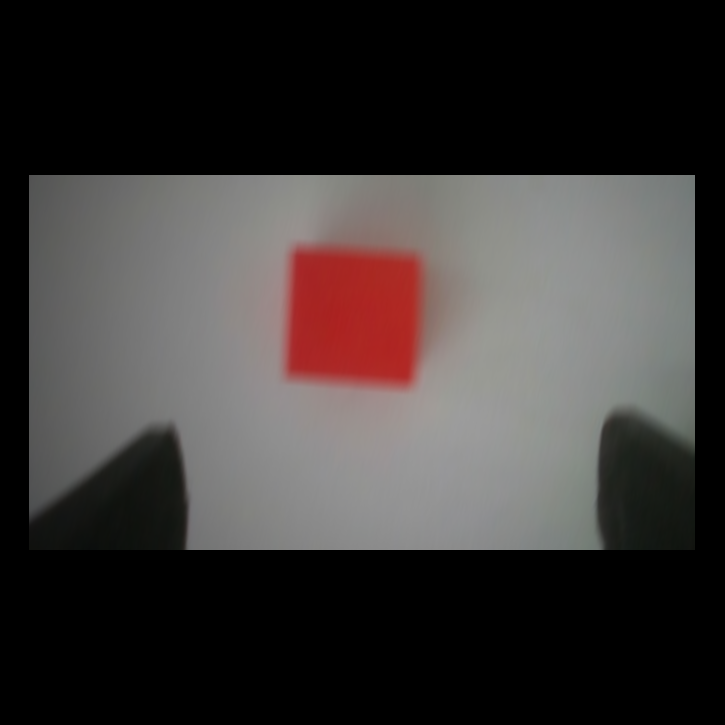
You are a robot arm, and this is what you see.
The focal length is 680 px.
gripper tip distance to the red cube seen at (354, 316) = 0.138 metres
